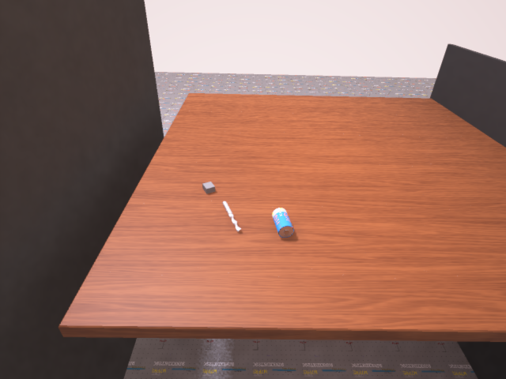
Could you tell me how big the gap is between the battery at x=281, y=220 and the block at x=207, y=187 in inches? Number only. 6.9
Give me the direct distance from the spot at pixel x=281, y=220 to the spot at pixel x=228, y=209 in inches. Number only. 5.1
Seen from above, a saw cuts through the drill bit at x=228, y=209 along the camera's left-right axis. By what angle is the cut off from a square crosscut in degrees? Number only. 22
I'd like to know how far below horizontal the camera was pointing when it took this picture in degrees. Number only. 34
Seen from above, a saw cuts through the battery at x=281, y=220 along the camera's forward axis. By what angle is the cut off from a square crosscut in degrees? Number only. 81
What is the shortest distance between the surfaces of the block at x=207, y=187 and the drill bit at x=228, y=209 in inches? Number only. 2.3
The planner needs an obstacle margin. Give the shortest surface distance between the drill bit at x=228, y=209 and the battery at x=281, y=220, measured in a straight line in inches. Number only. 2.9
